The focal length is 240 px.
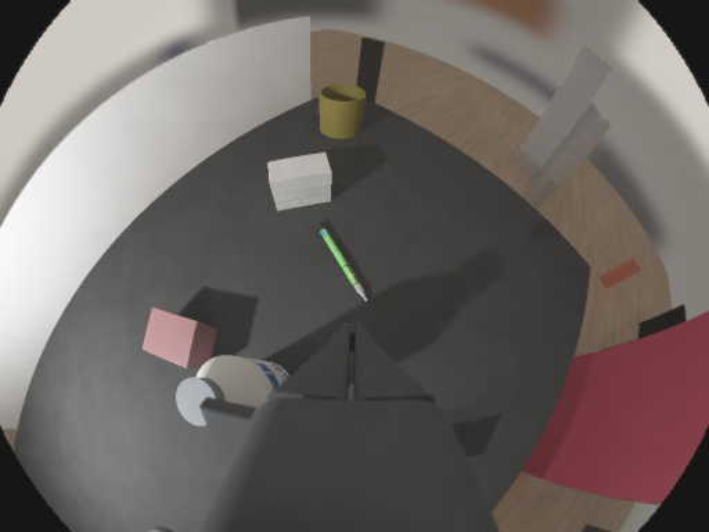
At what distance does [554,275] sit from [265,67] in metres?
0.836

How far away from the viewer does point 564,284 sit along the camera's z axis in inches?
14.03

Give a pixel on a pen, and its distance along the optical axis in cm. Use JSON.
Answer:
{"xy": [341, 261], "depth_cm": 32.5}

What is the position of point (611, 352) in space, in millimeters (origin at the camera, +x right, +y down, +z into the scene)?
(1328, 447, 675)

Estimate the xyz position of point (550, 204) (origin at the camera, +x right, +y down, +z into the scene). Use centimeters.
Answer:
(180.3, -56.7, 166.0)

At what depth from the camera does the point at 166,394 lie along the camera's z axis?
0.753 feet

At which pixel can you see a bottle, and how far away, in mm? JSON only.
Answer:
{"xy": [231, 381], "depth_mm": 136}

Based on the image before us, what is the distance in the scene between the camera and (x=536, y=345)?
0.303 m

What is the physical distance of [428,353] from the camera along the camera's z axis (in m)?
0.291

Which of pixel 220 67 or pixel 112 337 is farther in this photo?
pixel 220 67

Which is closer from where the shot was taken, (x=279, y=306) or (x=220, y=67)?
(x=279, y=306)

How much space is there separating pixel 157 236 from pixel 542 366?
2.271ft

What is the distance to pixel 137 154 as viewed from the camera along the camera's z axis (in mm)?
347

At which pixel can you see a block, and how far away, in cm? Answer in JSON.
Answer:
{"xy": [179, 338], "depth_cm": 21.6}

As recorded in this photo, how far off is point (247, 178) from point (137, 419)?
1.466 ft

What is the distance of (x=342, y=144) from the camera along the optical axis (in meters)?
0.440

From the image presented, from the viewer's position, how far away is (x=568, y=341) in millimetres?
308

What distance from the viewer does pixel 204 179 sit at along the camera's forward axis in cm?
38.2

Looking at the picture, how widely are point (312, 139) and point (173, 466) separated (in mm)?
619

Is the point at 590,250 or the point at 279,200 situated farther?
the point at 590,250

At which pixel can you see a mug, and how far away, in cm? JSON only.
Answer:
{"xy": [341, 112], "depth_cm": 39.0}
